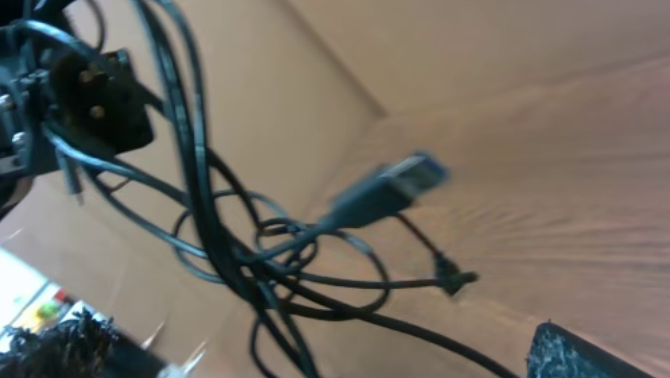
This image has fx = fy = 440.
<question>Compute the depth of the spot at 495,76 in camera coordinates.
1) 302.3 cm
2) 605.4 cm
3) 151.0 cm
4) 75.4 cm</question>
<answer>4) 75.4 cm</answer>
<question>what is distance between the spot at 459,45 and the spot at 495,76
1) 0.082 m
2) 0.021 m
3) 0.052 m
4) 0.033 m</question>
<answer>1) 0.082 m</answer>
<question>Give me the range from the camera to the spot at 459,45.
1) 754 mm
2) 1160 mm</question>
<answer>1) 754 mm</answer>
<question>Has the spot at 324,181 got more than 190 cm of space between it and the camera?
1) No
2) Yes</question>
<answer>1) No</answer>
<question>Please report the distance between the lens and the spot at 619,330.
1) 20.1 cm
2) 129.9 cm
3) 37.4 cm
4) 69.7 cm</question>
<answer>3) 37.4 cm</answer>
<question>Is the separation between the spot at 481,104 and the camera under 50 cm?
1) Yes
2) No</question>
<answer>2) No</answer>
